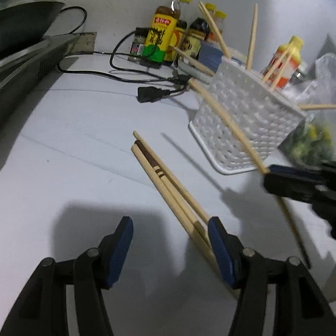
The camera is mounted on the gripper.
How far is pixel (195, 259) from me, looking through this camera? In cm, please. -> 12.2 centimetres
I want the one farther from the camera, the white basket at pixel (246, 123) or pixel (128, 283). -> The white basket at pixel (246, 123)
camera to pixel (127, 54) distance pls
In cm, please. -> 36.9 centimetres
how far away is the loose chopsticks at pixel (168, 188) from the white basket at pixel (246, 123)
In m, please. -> 0.101 metres
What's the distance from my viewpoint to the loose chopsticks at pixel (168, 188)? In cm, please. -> 15.5 centimetres
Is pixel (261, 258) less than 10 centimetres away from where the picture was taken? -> Yep
